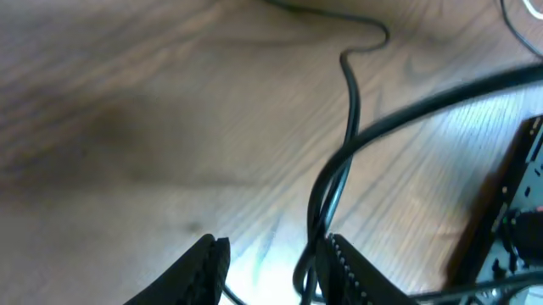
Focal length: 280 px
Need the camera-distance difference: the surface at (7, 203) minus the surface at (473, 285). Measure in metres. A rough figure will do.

Approx. -0.09 m.

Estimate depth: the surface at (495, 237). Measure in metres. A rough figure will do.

Approx. 0.31 m.

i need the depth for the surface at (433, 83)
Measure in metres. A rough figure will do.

Approx. 0.37 m.

